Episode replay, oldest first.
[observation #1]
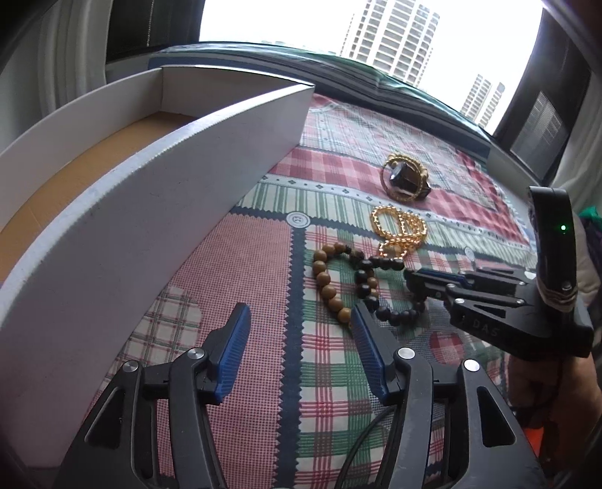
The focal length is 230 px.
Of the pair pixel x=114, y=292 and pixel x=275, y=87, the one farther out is pixel x=275, y=87.
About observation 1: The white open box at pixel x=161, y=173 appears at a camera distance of 10.2 cm.
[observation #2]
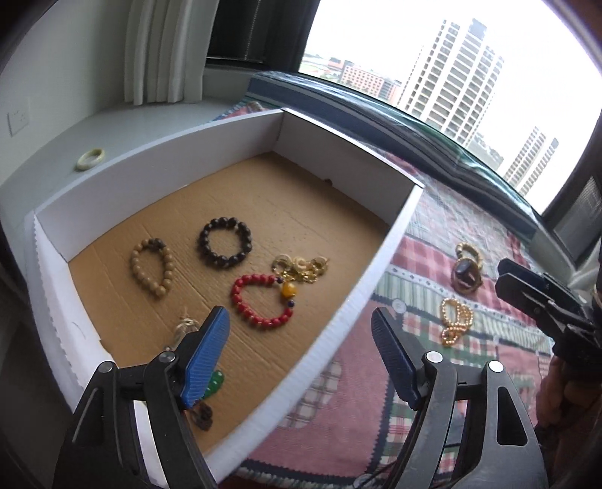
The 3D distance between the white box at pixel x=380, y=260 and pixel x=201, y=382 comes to 17.3 cm.
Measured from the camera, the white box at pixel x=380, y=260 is 20.0 cm away.
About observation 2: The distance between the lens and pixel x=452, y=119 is 61.1 cm.
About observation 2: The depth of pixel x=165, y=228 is 27.5 cm.
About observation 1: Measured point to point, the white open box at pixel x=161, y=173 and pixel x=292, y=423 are 16.0 cm apart.
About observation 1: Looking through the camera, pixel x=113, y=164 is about 21.8 cm away.
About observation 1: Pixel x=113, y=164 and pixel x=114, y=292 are 23.2 cm apart.
